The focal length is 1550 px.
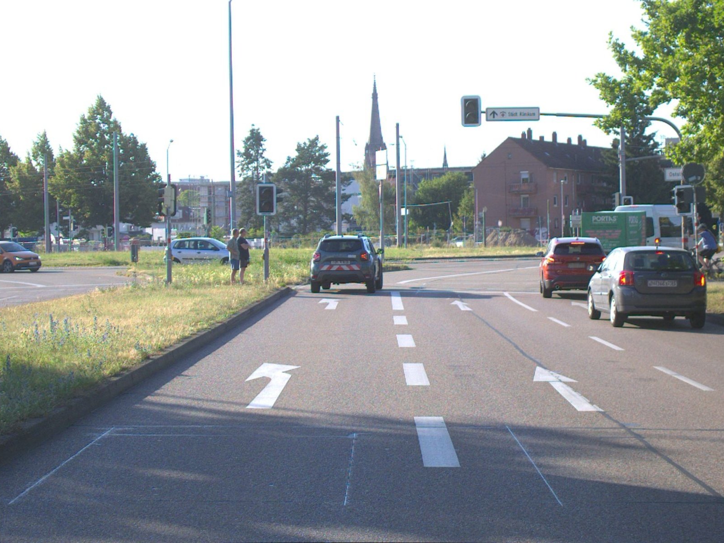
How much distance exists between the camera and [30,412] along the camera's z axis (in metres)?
11.6

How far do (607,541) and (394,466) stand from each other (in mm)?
2774

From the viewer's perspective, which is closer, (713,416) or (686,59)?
(713,416)

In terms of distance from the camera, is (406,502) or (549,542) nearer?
(549,542)

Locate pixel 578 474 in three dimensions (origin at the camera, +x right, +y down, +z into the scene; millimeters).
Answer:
(1451, 1350, 10412)

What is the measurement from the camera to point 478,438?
12320mm

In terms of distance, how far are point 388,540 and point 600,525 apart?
1.27m

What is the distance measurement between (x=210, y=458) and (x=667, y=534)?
383 centimetres

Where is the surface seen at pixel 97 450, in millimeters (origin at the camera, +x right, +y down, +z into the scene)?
(-1985, 1330, 11620)

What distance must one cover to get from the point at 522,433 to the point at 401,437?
1032mm

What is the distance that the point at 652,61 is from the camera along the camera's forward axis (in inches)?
1299

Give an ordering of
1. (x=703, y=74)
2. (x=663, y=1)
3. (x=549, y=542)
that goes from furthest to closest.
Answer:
(x=663, y=1)
(x=703, y=74)
(x=549, y=542)

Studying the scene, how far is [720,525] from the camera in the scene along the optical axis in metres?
8.54

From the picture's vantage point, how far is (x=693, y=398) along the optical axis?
1560 centimetres

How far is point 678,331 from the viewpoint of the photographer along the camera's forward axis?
2688 centimetres

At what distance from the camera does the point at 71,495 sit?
9.52m

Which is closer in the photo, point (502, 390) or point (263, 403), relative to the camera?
point (263, 403)

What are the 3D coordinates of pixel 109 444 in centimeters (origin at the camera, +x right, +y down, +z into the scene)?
(-192, 131, 1182)

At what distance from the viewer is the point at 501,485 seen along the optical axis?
9996mm

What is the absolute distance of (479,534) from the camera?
8306 mm

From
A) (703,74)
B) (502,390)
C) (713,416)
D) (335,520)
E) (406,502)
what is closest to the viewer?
(335,520)

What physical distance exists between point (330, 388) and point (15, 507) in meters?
7.36

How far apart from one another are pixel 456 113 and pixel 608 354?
29952 mm
